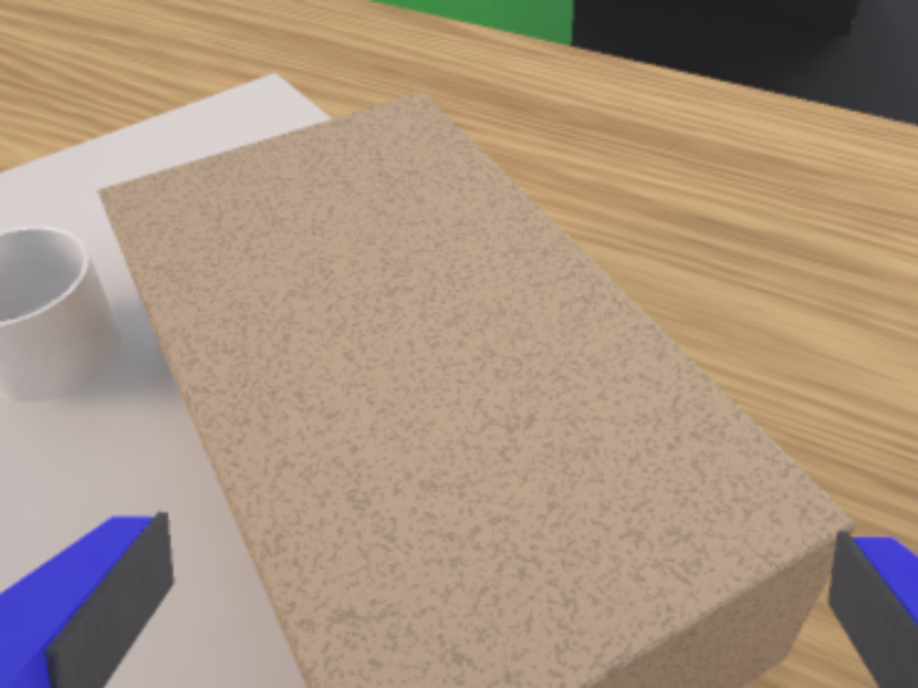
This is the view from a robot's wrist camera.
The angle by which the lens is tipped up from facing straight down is 43 deg.
